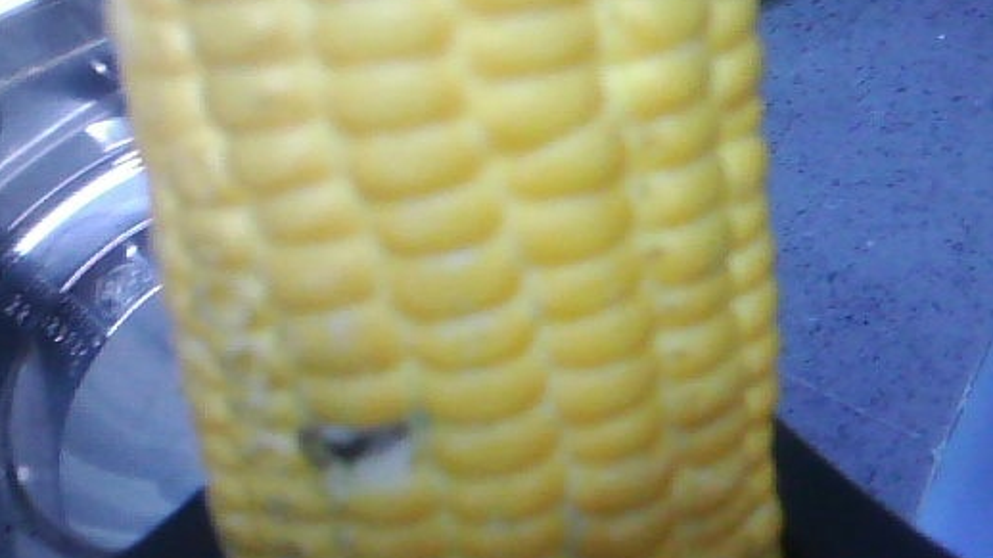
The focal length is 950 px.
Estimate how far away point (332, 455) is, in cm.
6.9
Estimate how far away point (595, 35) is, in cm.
6.3
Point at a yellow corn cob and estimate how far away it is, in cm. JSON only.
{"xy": [438, 39], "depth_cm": 6.1}
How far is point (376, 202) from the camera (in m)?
0.064
